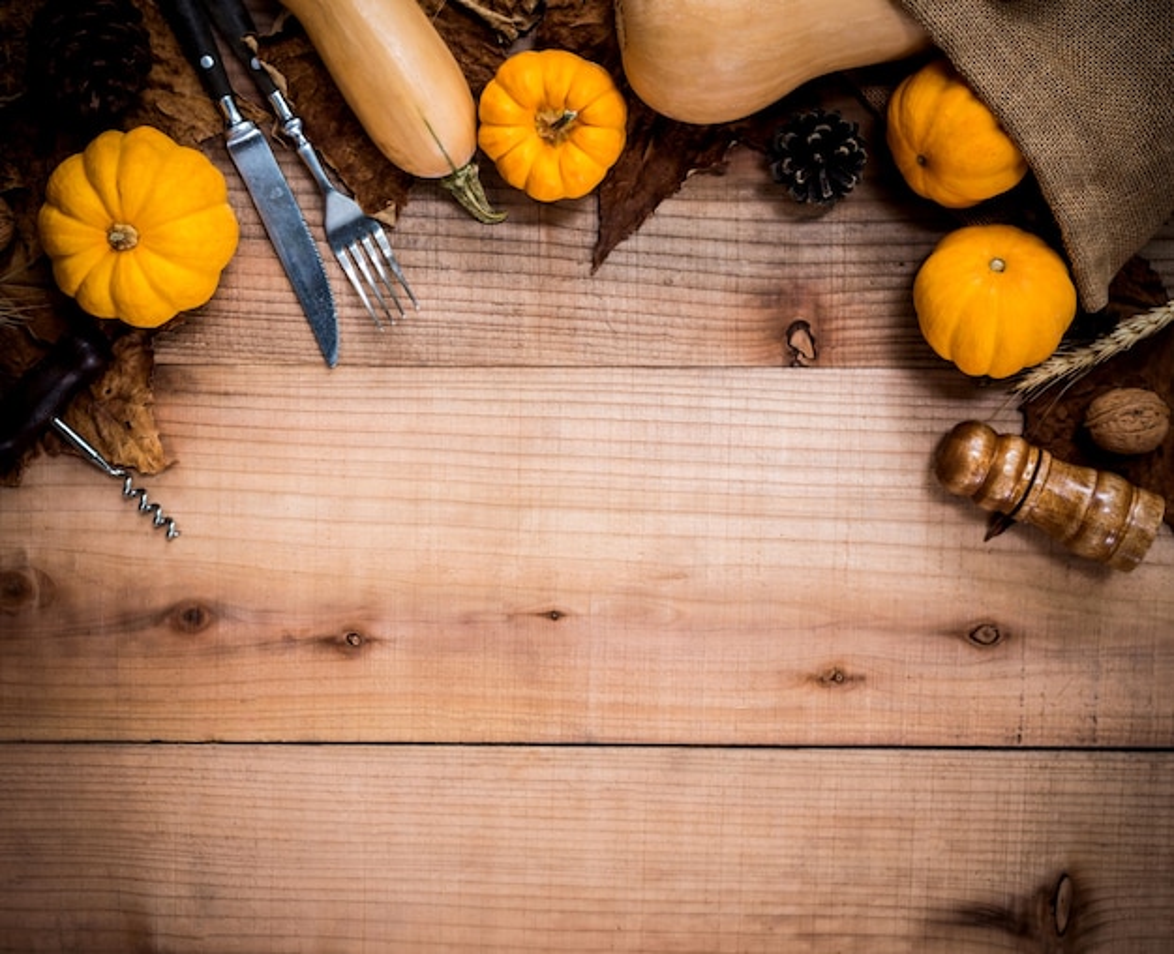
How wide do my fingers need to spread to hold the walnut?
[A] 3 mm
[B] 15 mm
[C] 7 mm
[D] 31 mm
D
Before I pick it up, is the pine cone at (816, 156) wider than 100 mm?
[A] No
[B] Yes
A
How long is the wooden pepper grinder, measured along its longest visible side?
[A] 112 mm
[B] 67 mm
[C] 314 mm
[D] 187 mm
A
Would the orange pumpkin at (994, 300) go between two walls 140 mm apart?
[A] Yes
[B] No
A
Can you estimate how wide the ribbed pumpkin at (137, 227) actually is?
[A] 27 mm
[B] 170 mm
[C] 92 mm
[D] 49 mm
C
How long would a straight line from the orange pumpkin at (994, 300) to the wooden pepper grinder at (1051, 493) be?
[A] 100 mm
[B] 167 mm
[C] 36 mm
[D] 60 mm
A
